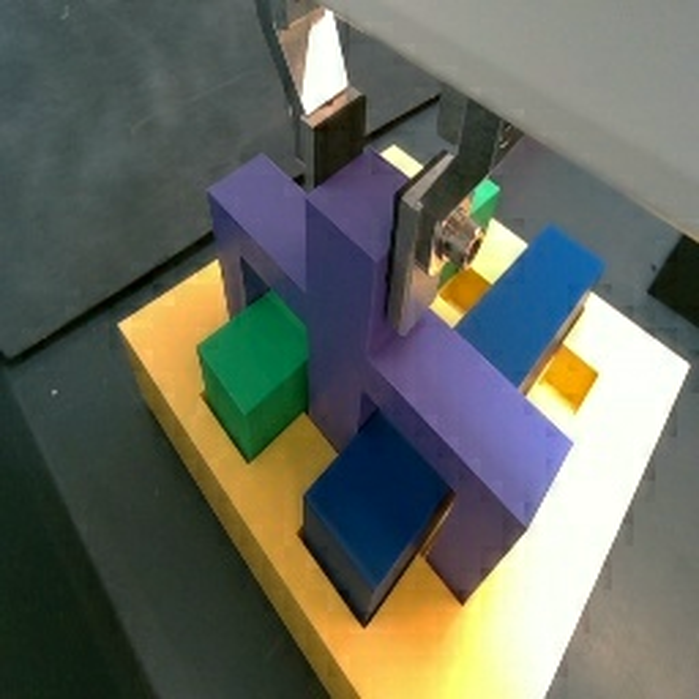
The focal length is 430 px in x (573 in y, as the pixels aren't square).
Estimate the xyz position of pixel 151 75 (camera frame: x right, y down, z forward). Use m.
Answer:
(-0.143, -0.157, 0.319)

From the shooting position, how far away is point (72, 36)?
290 millimetres

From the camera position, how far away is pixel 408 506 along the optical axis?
0.519 feet

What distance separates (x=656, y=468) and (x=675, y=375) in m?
0.058

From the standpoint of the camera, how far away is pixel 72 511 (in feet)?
0.758

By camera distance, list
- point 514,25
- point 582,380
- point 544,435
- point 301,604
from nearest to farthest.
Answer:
point 514,25 < point 544,435 < point 301,604 < point 582,380

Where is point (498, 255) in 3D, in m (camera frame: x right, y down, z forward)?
(0.104, -0.048, 0.283)

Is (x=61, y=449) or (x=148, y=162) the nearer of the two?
(x=61, y=449)

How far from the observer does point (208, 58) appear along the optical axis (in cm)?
34.4

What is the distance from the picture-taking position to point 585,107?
61 millimetres

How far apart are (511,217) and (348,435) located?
0.296 meters

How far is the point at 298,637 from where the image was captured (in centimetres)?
19.5

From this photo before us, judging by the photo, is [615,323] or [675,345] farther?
[675,345]

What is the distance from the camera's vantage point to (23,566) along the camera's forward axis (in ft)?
0.542

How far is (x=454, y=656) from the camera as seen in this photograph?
160 mm

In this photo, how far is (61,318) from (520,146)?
0.456m

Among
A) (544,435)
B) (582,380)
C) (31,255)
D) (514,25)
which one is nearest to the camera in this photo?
(514,25)

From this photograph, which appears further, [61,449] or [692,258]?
[692,258]

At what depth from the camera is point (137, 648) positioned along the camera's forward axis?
0.201 metres

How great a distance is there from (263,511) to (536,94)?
15.7cm

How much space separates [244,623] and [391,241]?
0.164m

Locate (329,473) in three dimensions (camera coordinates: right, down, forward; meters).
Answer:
(-0.005, 0.035, 0.163)
